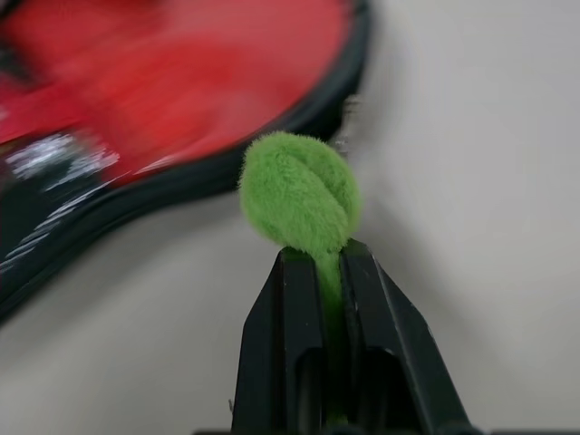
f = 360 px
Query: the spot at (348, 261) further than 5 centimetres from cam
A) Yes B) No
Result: A
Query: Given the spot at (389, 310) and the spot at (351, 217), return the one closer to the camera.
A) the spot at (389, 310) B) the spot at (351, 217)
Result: A
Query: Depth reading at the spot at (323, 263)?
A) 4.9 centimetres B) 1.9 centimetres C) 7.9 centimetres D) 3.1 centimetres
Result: C
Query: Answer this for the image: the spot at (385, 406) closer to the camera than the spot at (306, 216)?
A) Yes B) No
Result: A
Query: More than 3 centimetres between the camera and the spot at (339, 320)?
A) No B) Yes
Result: B
